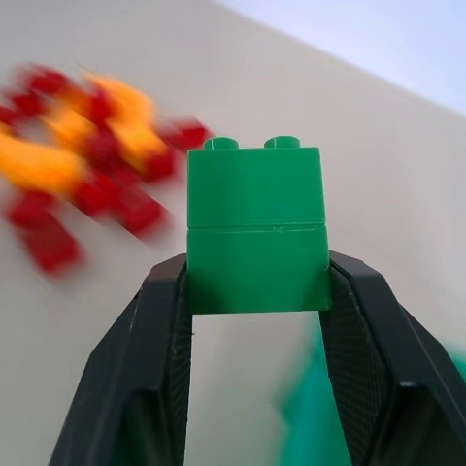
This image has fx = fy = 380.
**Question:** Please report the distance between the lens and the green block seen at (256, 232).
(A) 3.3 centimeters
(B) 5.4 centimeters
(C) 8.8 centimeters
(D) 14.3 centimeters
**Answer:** (C) 8.8 centimeters

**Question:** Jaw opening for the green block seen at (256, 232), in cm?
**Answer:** 1.9 centimeters

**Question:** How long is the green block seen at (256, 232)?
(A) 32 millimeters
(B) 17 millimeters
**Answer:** (A) 32 millimeters

